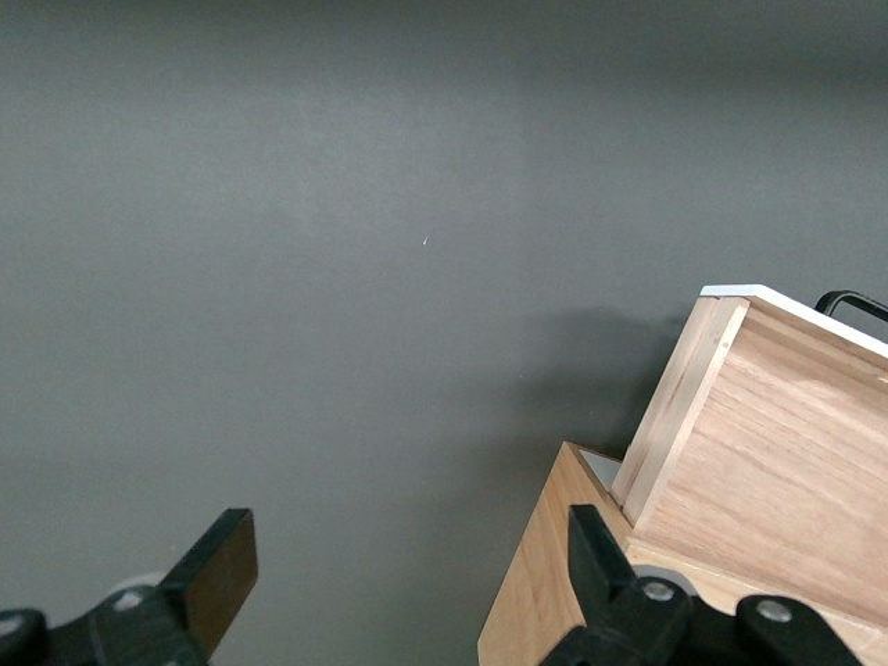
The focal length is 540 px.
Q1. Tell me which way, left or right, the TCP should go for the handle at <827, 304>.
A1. Hmm, right.

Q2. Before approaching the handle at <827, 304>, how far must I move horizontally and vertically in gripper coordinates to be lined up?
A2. Shift 302 millimetres to the right and 67 millimetres up.

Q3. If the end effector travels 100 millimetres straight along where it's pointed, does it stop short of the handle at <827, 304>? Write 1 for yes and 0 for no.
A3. 1

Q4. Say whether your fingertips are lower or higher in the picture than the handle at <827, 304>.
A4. In the picture, the fingertips appear lower than the handle at <827, 304>.

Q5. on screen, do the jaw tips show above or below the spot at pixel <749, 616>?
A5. The jaw tips appear above the spot at pixel <749, 616> in the shot.

